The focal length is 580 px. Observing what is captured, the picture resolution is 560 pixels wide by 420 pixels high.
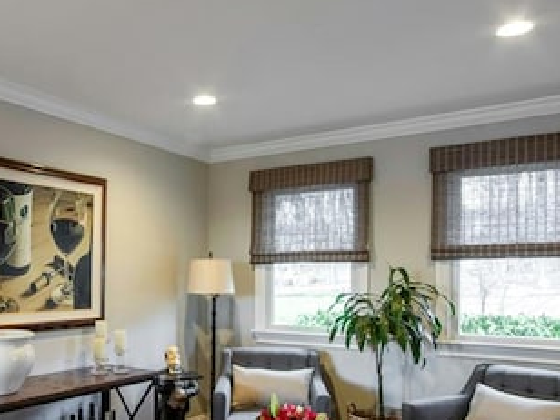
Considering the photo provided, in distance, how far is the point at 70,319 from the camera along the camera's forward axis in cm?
353

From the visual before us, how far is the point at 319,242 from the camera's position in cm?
467

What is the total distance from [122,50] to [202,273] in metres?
2.05

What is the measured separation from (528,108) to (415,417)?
81.8 inches

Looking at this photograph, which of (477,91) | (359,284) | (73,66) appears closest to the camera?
(73,66)

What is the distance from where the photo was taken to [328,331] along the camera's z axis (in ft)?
15.0

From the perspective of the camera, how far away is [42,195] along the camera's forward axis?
11.2 feet

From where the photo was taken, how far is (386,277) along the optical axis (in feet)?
14.6

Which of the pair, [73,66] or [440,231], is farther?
[440,231]

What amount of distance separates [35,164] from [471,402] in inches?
120

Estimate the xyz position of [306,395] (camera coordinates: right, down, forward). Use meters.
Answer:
(0.17, 1.29, 4.01)

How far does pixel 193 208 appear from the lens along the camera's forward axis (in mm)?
4971

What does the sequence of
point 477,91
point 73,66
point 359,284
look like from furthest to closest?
point 359,284 → point 477,91 → point 73,66

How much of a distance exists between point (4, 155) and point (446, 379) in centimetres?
327

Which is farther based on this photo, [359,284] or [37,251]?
[359,284]

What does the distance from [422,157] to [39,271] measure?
9.14 ft

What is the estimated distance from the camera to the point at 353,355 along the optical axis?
174 inches

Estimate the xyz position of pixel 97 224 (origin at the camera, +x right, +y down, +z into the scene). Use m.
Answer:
(-1.26, 0.10, 3.83)

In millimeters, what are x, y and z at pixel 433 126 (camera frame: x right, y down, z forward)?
(1026, -563, 4378)

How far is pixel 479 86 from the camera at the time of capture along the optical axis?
3.74 metres

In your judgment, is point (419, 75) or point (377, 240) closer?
point (419, 75)

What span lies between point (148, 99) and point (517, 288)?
2696 millimetres

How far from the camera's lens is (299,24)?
2712mm
